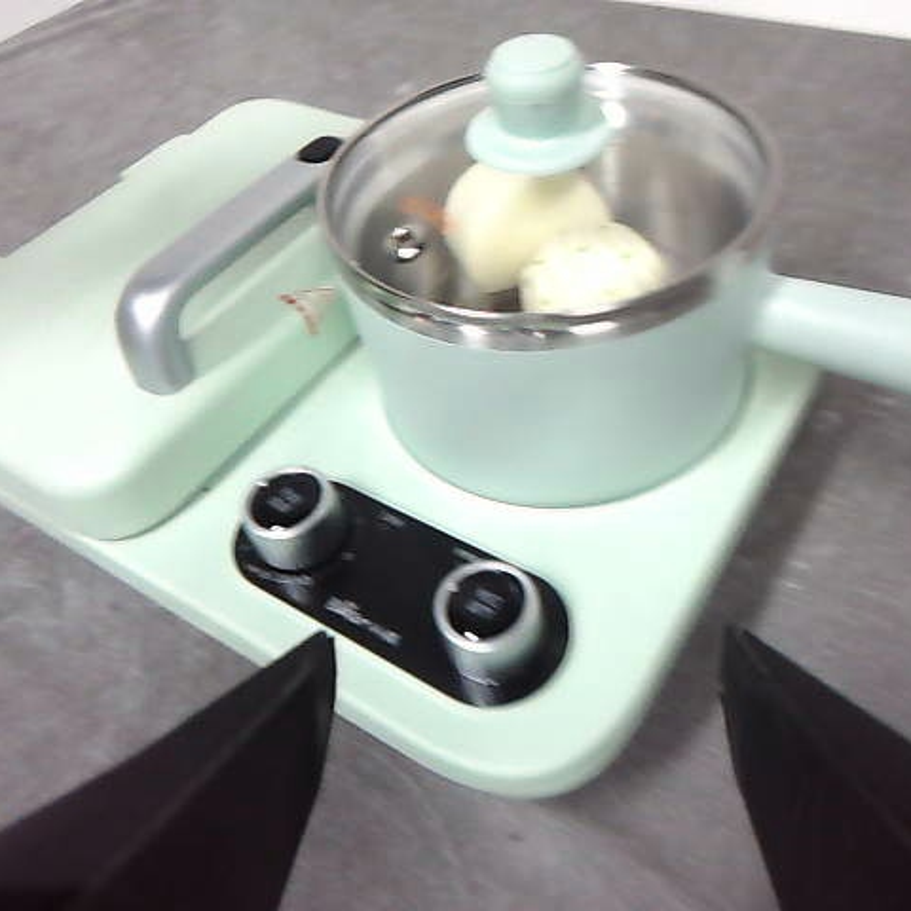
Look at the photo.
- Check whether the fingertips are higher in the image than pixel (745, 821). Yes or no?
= yes
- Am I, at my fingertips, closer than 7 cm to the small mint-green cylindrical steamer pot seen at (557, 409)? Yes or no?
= no
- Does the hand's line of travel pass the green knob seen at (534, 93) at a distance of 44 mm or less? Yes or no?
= no
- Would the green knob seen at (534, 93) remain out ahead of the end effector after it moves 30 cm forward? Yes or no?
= no
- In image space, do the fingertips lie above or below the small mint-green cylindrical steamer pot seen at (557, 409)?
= below
